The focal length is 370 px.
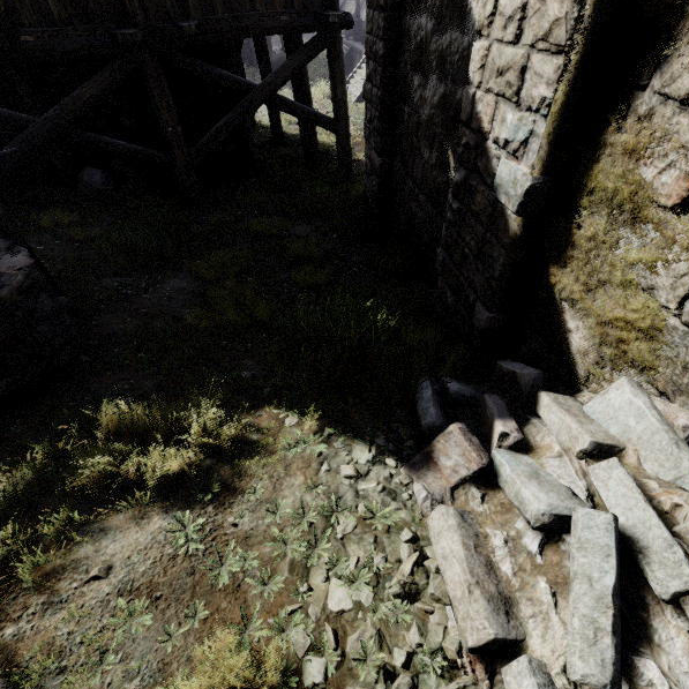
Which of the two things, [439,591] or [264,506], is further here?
[264,506]

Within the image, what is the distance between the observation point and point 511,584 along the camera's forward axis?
6.35 ft

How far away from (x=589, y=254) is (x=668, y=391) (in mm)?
1076

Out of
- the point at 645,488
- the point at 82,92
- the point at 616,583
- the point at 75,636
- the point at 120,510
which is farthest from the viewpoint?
the point at 82,92

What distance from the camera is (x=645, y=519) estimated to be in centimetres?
177

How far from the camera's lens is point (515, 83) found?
9.28 feet

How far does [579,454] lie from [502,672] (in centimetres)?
131

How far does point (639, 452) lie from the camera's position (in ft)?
7.30

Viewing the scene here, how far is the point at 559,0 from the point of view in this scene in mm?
2321

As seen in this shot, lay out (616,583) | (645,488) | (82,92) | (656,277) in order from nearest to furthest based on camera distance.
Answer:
(616,583), (645,488), (656,277), (82,92)

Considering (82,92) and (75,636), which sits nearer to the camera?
(75,636)

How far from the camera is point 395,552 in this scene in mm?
2261

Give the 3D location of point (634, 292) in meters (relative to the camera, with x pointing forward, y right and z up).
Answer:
(2.39, 1.90, 0.34)

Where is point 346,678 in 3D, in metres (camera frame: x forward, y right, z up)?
(1.73, 0.01, -1.61)

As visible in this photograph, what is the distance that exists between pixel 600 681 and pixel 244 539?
191cm

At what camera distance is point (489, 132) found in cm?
324

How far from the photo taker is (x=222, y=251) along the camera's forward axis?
715 centimetres

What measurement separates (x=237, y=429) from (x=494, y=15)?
153 inches

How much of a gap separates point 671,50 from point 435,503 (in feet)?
9.58

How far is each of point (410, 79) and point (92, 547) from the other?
6708 mm

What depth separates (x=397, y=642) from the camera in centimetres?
185

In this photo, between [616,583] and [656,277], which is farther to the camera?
[656,277]

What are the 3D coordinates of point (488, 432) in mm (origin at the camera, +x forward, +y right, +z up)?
(2756, 1093, -669)
